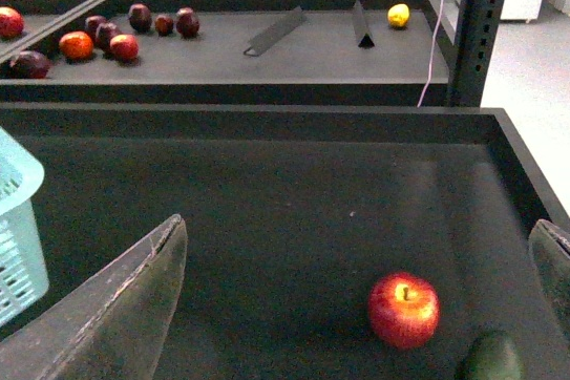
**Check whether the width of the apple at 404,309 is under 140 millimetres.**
Yes.

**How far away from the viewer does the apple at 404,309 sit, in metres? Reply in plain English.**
The apple at 404,309 lies at roughly 0.465 metres from the camera.

